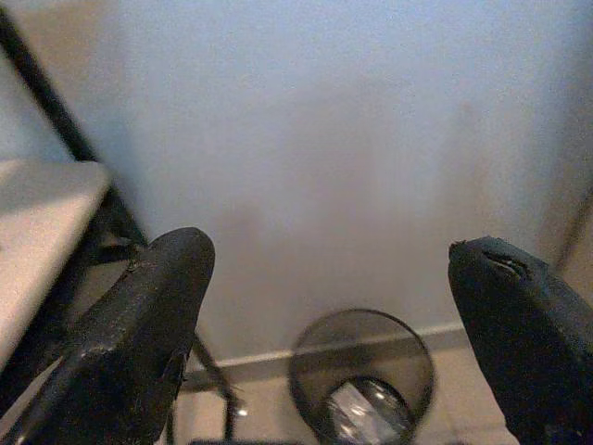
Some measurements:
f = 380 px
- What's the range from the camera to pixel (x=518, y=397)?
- ~73 mm
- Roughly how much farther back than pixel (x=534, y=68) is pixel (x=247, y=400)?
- ~447 mm
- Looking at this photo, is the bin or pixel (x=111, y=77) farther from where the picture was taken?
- the bin
